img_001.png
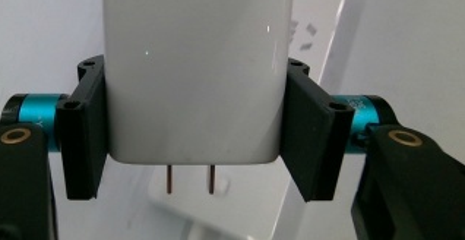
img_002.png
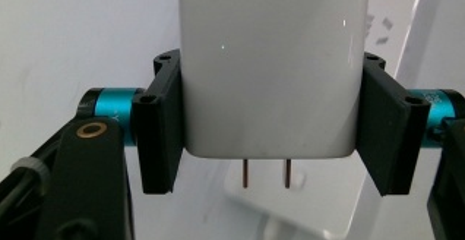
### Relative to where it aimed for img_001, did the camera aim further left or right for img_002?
left

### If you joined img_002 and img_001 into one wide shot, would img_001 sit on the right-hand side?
yes

